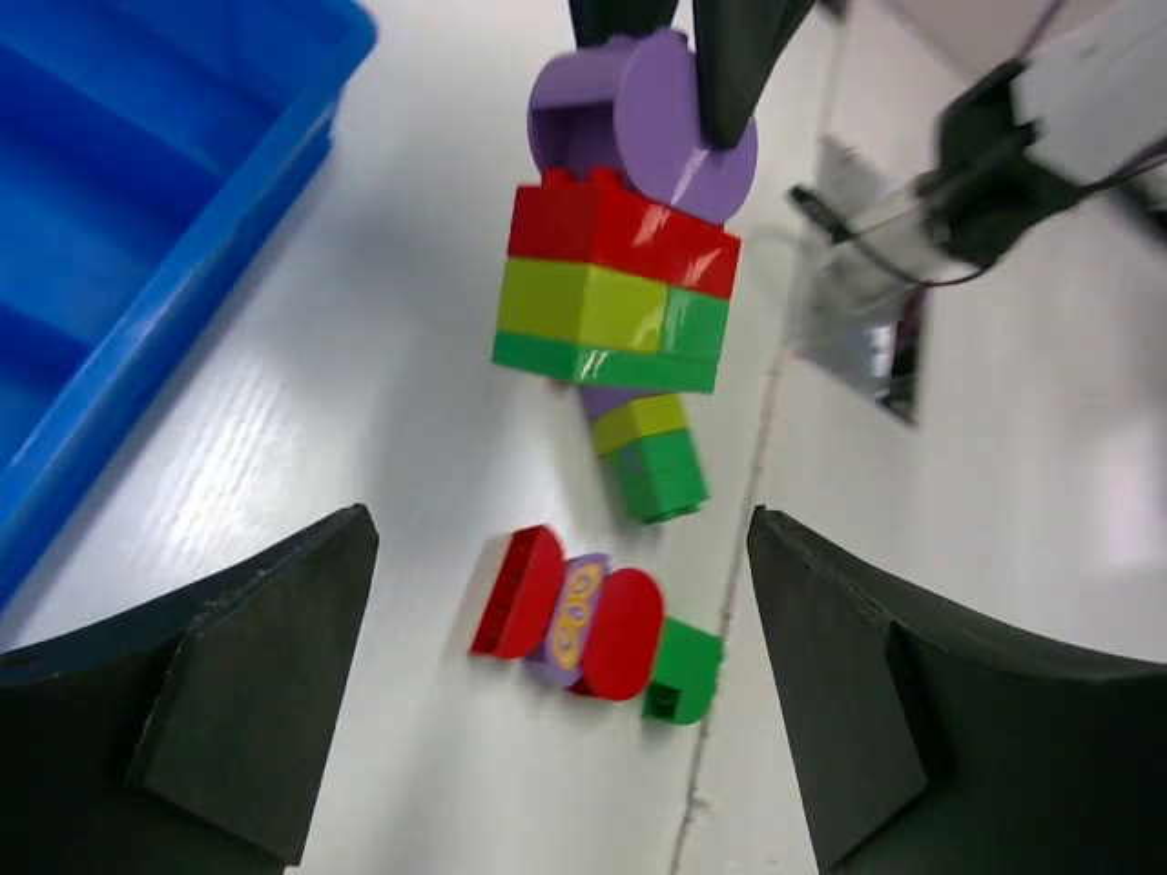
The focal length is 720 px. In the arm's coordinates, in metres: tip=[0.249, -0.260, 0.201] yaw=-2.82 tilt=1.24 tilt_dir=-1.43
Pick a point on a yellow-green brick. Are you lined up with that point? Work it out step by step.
Yellow-green brick: pixel (573, 301)
Spot straight below the gripper: (371, 610)
Gap right in the picture ≈ 0.005 m
Gap up in the picture ≈ 0.057 m
Picture right, in the arm's axes = (cos(yaw), sin(yaw)) = (cos(-2.82), sin(-2.82)) = (-0.949, -0.316)
Picture up, in the arm's axes = (-sin(yaw), cos(yaw)) = (0.316, -0.949)
Move = gap right × picture right + gap up × picture up = 0.005 × (-0.949, -0.316) + 0.057 × (0.316, -0.949) = (0.013, -0.056) m
Goal = tip + move = (0.249, -0.260) + (0.013, -0.056) = (0.262, -0.316) m
Length of the move = √(0.013² + (-0.056)²) = 0.057 m
Lined up (within 0.02 m)? 0.057 ≥ 0.02, so no
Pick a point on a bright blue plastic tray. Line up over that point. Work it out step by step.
Bright blue plastic tray: pixel (115, 259)
Spot straight below the gripper: (371, 610)
Gap right in the picture ≈ -0.120 m
Gap up in the picture ≈ 0.139 m
Picture right, in the arm's axes = (cos(yaw), sin(yaw)) = (cos(-2.82), sin(-2.82)) = (-0.949, -0.316)
Picture up, in the arm's axes = (-sin(yaw), cos(yaw)) = (0.316, -0.949)
Move = gap right × picture right + gap up × picture up = -0.120 × (-0.949, -0.316) + 0.139 × (0.316, -0.949) = (0.158, -0.094) m
Goal = tip + move = (0.249, -0.260) + (0.158, -0.094) = (0.407, -0.354) m
Length of the move = √(0.158² + (-0.094)²) = 0.184 m
Lined up before moving (within 0.02 m)? 0.184 ≥ 0.02, so no
